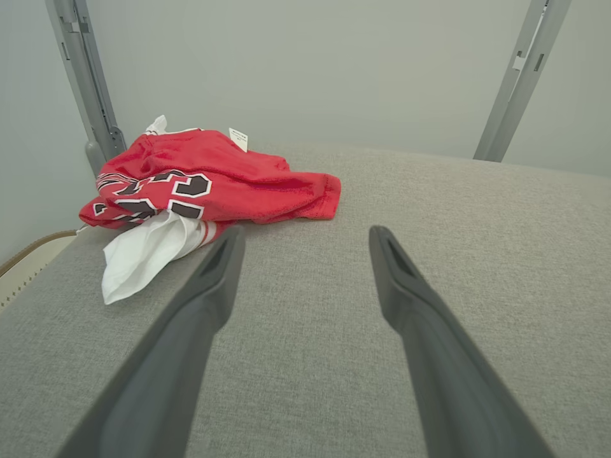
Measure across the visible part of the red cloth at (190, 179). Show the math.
Physical size ≈ 24.6 cm
Edges: (97, 176), (340, 185)
Size in the image = √((340 - 97)² + (185 - 176)²) = 243 px
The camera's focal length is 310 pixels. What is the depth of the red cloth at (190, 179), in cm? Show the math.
Distance from the camera = focal length × physical size / size in the image = 310 × 24.6 / 243 = 31.4 cm
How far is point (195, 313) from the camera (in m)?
0.072
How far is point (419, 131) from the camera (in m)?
0.765
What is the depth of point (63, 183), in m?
0.668
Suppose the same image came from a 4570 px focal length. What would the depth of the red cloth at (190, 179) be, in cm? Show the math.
Distance from the camera = focal length × physical size / size in the image = 4570 × 24.6 / 243 = 462.6 cm
